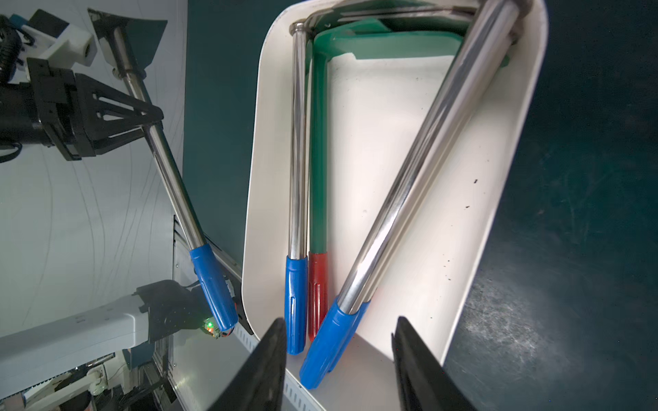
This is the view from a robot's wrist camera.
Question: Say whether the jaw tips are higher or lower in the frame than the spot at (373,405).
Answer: higher

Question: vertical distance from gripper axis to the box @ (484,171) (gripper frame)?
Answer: 1.9cm up

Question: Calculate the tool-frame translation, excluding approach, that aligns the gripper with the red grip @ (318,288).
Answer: 1.9cm left, 13.3cm down

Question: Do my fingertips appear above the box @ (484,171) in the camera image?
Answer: no

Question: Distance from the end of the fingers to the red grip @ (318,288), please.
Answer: 20.5cm

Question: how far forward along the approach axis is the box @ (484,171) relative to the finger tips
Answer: 13.3cm

